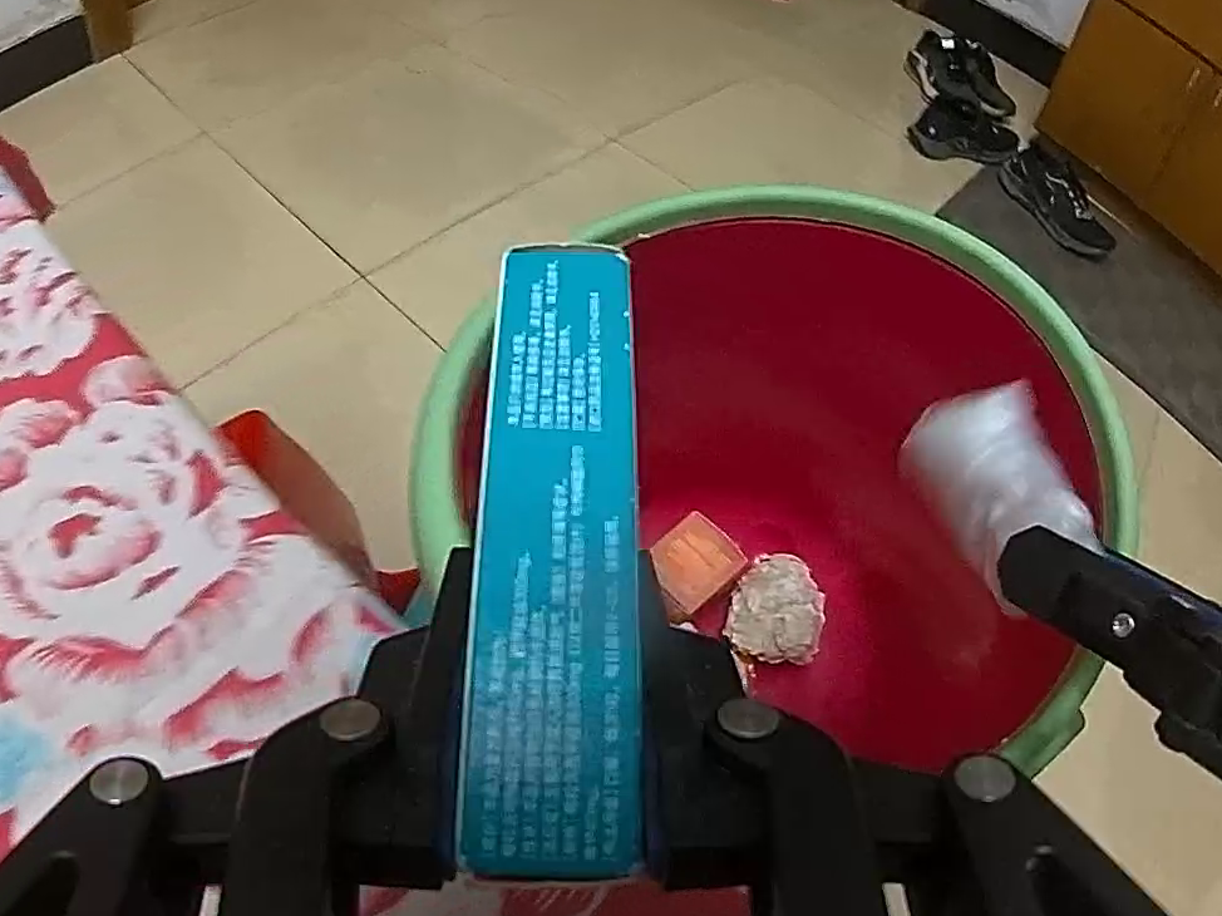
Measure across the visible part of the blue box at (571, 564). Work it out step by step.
Real span ≈ 1.9 cm
Edges: (473, 564), (641, 564)
Apparent span = 641 - 473 = 168 px
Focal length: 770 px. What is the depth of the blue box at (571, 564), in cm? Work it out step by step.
Distance = focal length · real span / apparent span = 770 · 1.9 / 168 = 8.7 cm
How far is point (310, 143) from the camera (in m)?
1.18
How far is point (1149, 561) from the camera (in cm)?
78.7
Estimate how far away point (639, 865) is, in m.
0.07
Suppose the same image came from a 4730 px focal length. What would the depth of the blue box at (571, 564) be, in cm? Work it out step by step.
Distance = focal length · real span / apparent span = 4730 · 1.9 / 168 = 53.5 cm
